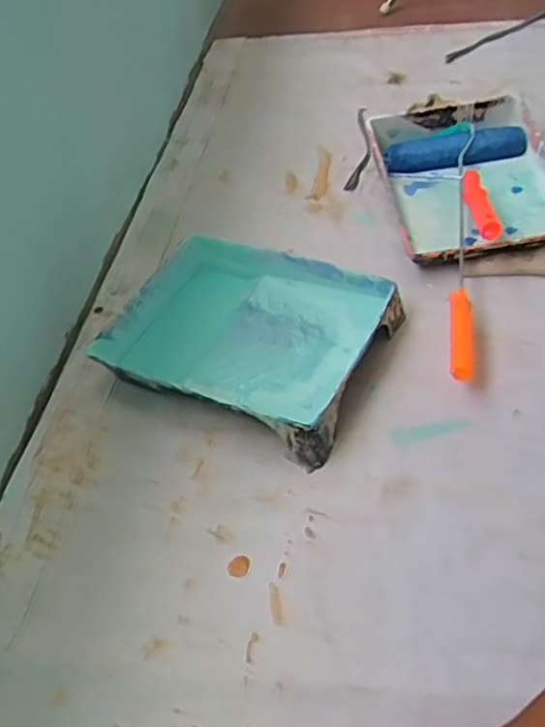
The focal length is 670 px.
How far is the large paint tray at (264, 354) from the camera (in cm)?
91.2
